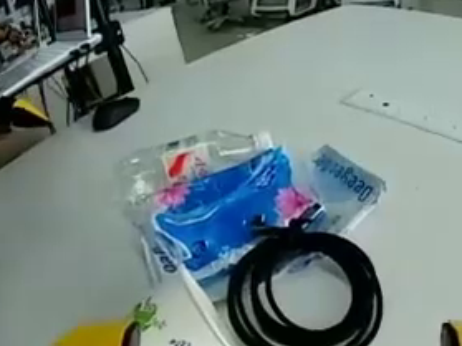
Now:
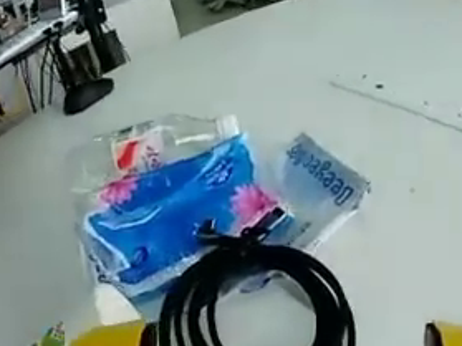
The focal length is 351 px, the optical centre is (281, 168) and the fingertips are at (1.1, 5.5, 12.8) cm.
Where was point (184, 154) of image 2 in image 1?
[228, 164]
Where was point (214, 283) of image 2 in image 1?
[268, 264]
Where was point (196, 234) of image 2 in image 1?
[248, 227]
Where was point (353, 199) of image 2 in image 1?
[373, 196]
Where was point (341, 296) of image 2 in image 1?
[371, 269]
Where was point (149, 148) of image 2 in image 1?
[197, 159]
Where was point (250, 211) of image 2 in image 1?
[291, 207]
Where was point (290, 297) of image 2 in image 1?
[328, 273]
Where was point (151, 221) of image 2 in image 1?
[211, 217]
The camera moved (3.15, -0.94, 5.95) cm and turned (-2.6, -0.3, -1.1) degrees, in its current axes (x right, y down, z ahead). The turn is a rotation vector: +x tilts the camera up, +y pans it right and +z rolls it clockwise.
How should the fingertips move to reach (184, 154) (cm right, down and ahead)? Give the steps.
Same point in image 1: (228, 164)
Lens distortion: small
With the camera's turn undone = (228, 164) rotated by (2.6, 0.3, 1.1) degrees = (230, 147)
Shift in x = 230 − 184 = 46 px
Pixels from centre = 230 − 281 = -51 px
Depth = (focal length × move right − pixels from centre × move ahead) / shift = (351 × 3.15 − (-51) × 5.95) / 46 = (1105.65 − (-303.45)) / 46 = 1409.1 / 46 = 30.6 cm
Right of the camera ≈ -8.7 cm
Down from the camera ≈ -1.2 cm
Offset = (right, down, depth) − fingertips = (-8.7, -1.2, 30.6) − (1.1, 5.5, 12.8) = (-9.8, -6.7, 17.8) cm
Between the fingers? no
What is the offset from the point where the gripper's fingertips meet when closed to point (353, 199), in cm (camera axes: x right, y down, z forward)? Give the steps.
Same point in image 1: (373, 196)
Lens distortion: too large to triangulate
Depth ≈ 23.5 cm
Right of the camera = (x − centre x) × depth / focal length = (353 − 281) × 23.5 / 351 = 4.8 cm
Down from the camera = (y − centre y) × depth / focal length = (199 − 168) × 23.5 / 351 = 2.1 cm
Offset = (right, down, depth) − fingertips = (4.8, 2.1, 23.5) − (1.1, 5.5, 12.8) = (3.7, -3.4, 10.7) cm
Between the fingers? no
